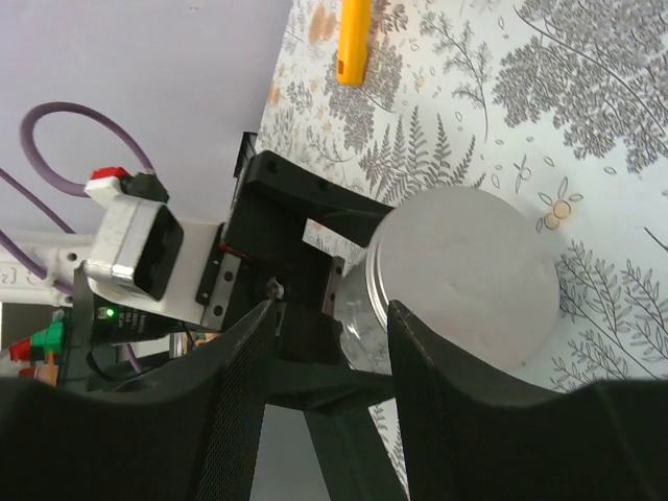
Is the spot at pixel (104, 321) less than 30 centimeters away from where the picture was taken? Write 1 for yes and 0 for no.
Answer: 1
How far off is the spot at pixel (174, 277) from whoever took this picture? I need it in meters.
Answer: 0.209
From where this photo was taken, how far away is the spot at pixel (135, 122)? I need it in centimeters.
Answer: 65.9
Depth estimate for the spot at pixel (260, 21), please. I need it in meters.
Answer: 0.622
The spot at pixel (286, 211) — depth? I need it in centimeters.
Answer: 25.1
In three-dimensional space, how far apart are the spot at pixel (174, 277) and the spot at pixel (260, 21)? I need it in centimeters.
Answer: 55.4
